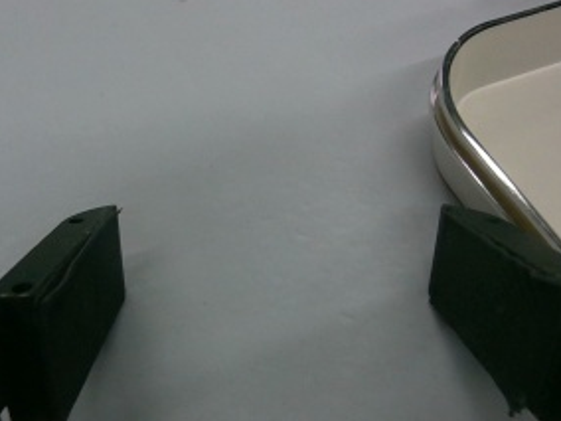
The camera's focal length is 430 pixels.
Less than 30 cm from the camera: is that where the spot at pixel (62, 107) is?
Yep.
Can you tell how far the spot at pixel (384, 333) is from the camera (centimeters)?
11.0 cm.
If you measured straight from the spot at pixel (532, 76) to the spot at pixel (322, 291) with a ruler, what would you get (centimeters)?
10.6 cm.
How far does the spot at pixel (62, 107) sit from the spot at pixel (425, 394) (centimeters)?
13.6 cm.
